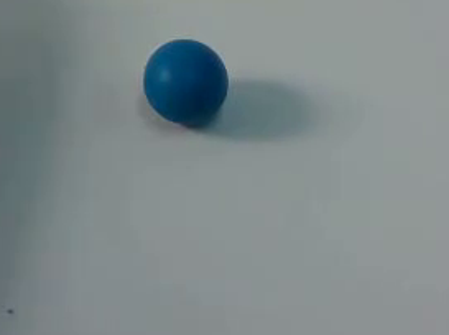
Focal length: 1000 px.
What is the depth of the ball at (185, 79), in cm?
50.6
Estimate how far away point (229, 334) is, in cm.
44.3
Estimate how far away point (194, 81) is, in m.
0.496
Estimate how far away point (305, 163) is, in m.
0.507
